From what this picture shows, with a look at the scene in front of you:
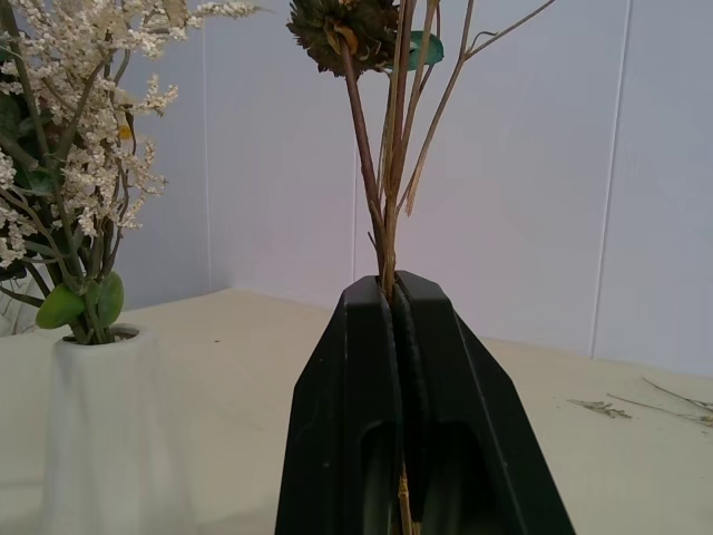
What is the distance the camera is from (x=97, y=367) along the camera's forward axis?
200 mm

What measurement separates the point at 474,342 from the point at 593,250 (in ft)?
1.836

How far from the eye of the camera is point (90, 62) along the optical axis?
0.528ft

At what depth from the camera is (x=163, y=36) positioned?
15.2 centimetres

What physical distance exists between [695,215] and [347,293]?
22.38 inches

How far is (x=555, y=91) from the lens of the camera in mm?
534

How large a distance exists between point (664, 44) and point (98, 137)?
571 mm

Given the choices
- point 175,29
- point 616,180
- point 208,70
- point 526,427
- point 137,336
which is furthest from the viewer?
point 208,70

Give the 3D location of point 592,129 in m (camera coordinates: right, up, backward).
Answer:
(0.291, 0.166, -0.525)

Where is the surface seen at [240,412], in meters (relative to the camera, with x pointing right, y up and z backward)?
(-0.110, -0.145, -0.435)

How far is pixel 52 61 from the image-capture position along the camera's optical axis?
0.525ft

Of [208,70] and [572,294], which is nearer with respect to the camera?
[572,294]

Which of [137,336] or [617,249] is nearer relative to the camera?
[137,336]

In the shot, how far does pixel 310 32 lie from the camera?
0.107 m

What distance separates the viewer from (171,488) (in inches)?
8.74

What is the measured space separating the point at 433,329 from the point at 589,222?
1.833ft

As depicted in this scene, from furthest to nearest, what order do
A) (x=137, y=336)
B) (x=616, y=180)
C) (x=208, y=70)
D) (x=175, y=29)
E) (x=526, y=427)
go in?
(x=208, y=70), (x=616, y=180), (x=137, y=336), (x=175, y=29), (x=526, y=427)

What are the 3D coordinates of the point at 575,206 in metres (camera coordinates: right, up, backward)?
(0.283, 0.076, -0.551)

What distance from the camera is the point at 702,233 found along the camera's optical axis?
49.0 centimetres

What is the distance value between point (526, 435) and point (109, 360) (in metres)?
0.198

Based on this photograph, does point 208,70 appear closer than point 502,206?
No

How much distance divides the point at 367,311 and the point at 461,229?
22.54 inches

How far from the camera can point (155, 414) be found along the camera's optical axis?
218mm
